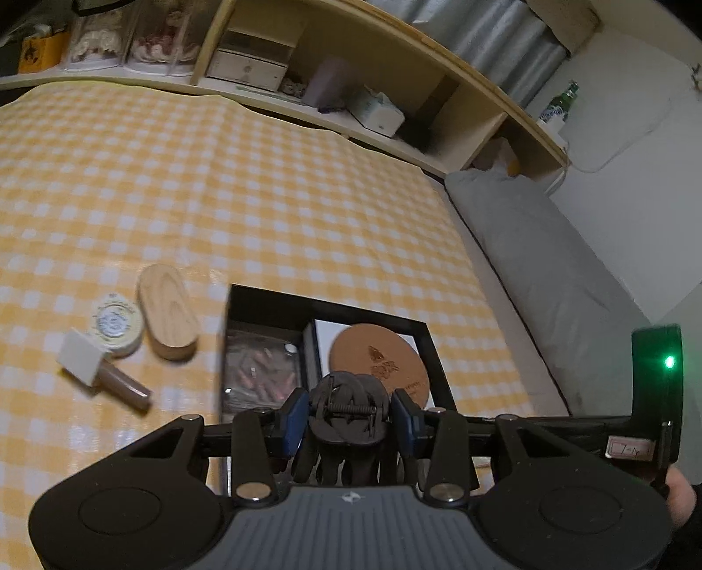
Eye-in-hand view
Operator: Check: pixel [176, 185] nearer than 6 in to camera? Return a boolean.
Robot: false
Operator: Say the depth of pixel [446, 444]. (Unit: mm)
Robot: 80 mm
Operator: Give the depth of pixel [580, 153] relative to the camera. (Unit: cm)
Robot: 76.7 cm
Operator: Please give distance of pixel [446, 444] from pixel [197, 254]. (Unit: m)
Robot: 0.322 m
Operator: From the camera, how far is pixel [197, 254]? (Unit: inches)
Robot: 12.6 in
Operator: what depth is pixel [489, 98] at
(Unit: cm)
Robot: 61.1 cm
